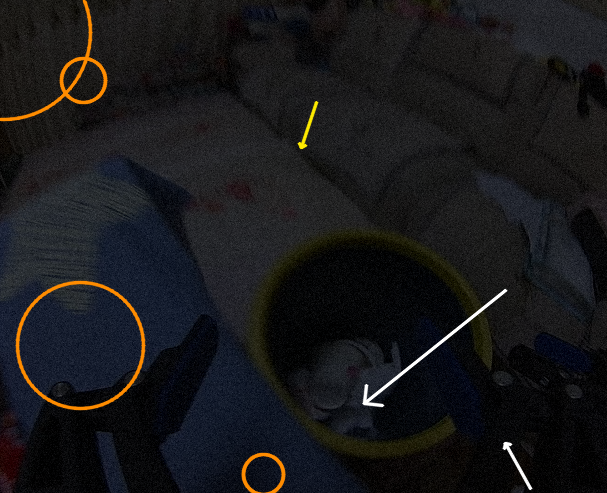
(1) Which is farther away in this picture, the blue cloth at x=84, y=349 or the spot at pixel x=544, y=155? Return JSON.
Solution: {"estimate": "spot at pixel x=544, y=155"}
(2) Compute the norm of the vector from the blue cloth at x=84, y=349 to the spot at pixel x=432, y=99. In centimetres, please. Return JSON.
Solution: {"estimate_cm": 148.7}
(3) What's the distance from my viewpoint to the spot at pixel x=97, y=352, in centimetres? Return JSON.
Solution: {"estimate_cm": 14.8}
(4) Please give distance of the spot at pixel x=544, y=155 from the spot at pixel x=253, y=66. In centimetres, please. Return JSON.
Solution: {"estimate_cm": 168.3}
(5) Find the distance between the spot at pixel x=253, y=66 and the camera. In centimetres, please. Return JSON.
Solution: {"estimate_cm": 155.7}
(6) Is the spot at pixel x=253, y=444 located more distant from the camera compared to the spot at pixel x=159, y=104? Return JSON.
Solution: {"estimate": false}
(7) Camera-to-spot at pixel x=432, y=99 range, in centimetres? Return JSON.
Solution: {"estimate_cm": 115.1}
